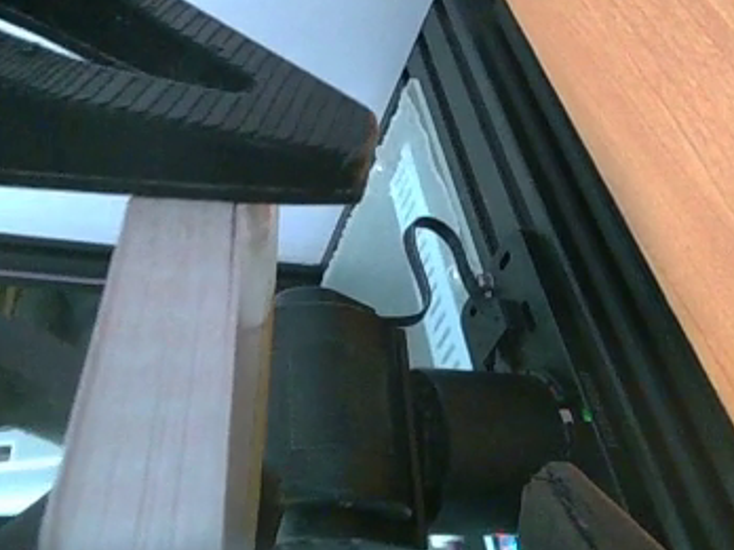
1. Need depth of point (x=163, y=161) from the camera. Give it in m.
0.082 m.
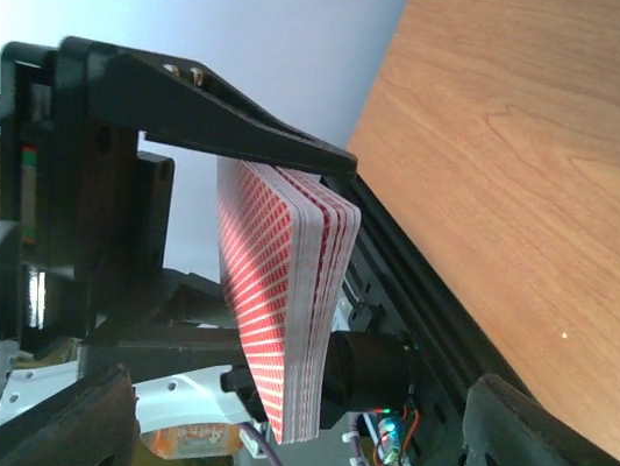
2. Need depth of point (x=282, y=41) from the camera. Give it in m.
0.505 m.
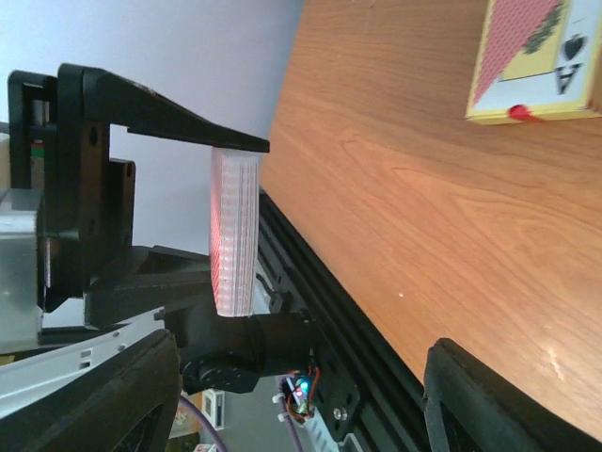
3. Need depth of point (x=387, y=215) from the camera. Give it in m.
0.307 m.
